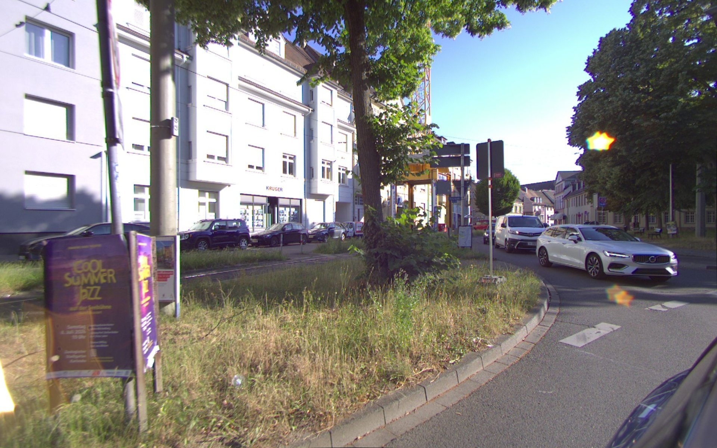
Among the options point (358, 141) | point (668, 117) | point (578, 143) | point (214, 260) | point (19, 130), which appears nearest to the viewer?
point (358, 141)

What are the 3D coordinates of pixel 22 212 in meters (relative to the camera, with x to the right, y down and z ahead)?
(-13.66, -0.27, 15.27)

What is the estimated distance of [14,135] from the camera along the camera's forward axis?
1509 cm

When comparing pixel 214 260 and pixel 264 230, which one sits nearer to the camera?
pixel 214 260

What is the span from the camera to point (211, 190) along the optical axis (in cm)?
2347

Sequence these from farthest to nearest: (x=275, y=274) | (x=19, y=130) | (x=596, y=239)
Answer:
(x=19, y=130), (x=596, y=239), (x=275, y=274)

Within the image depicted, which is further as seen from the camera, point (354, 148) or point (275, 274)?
point (275, 274)

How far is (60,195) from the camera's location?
16.6 metres

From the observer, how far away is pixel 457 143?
16317 mm

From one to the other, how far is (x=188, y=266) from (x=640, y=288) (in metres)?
11.6

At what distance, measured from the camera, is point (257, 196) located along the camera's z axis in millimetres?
26805

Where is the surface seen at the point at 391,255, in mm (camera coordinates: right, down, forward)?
(736, 674, 7172)

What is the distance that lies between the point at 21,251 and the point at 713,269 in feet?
73.8

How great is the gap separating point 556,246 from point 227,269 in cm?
1045

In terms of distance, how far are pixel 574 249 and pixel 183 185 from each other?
65.0ft

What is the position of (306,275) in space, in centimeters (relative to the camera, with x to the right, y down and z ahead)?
(-113, 127, 878)

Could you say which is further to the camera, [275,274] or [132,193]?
[132,193]

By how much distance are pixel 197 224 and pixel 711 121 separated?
2623 cm

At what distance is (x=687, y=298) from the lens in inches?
281

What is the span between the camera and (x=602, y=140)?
23.1 metres

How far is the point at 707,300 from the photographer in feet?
23.2

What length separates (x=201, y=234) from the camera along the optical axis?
17.6m

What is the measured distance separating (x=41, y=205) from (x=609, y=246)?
21.1 m
